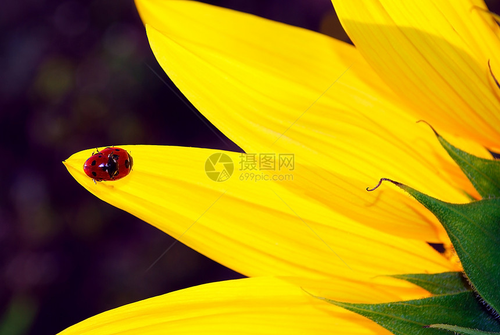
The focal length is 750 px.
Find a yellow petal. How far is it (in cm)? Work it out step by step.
Location: (250, 221)
Edges: (64, 162), (451, 267)
Size in pixels = √((451 − 64)² + (267 − 162)²) = 401 px
True size ≈ 5.6 cm
Depth = focal length × true size / size in pixels = 750 × 5.6 / 401 = 10.5 cm
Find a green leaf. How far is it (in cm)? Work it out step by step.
Location: (438, 282)
Edges: (390, 276), (470, 286)
Size in pixels = √((470 − 390)² + (286 − 276)²) = 81 px
True size ≈ 1.0 cm
Depth = focal length × true size / size in pixels = 750 × 1.0 / 81 = 9.3 cm
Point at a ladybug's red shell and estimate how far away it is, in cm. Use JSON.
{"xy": [109, 164], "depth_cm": 11.9}
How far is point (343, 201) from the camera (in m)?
0.104
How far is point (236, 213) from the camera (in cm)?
10.4
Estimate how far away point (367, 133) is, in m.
0.107
